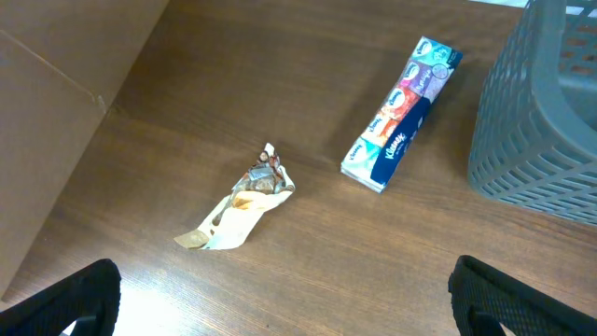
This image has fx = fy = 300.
Relative distance to fingertips: is the wrapper at column 264, row 188 or the basket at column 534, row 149 closer? the basket
